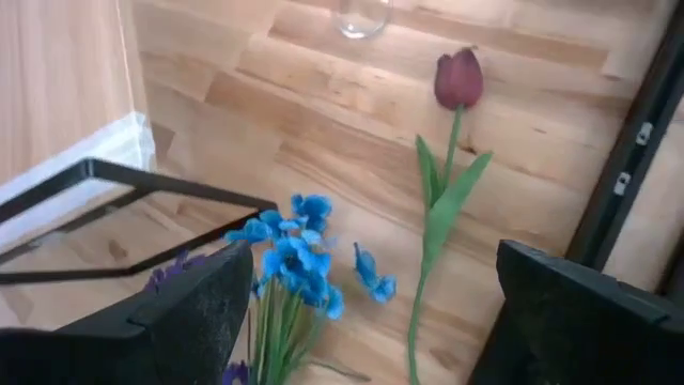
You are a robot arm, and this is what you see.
The distance between the camera and the spot at pixel (368, 262) comes out to 261 millimetres.
Of the spot at pixel (133, 227) and the maroon flower located at (457, 78), the more remote from the camera is the spot at pixel (133, 227).
A straight line from the spot at pixel (393, 66) to the maroon flower located at (457, 78) would be 73 millimetres long.
The estimated depth of the spot at pixel (393, 66) from the camera is 314 millimetres.
The spot at pixel (236, 89) lies at roughly 373 millimetres from the camera.
